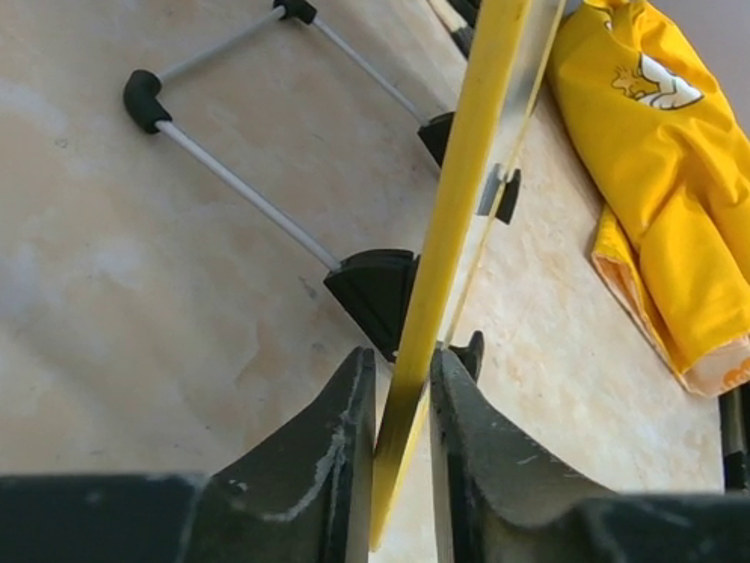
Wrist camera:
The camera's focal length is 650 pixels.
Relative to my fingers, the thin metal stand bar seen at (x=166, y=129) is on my left.
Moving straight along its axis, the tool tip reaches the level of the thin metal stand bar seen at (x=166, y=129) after 110mm.
